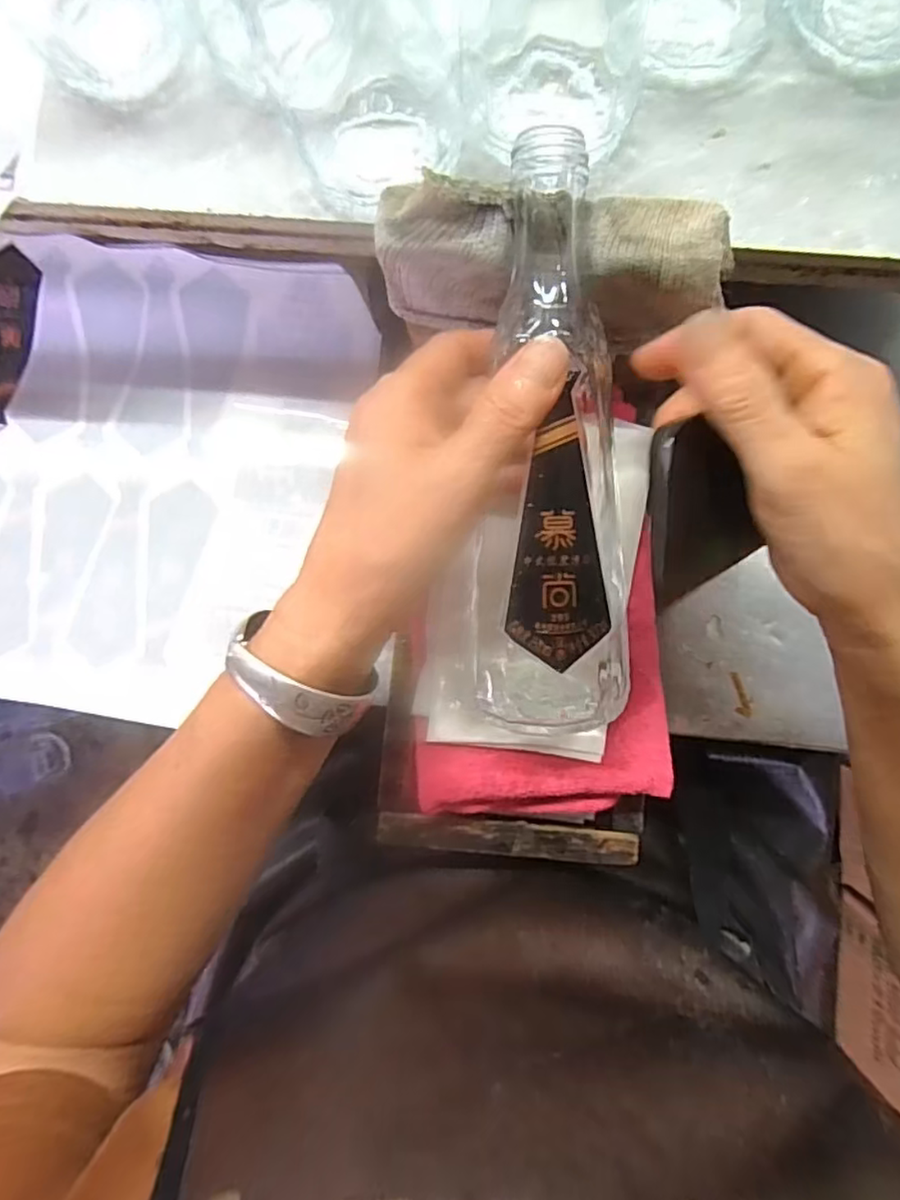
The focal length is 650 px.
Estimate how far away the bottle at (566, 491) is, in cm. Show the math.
Edges: (551, 126), (551, 731)
Physical size ≈ 22.3 cm
Size in the image = 731 - 126 = 605 px
Distance = focal length · physical size / size in the image = 650 · 22.3 / 605 = 24.0 cm
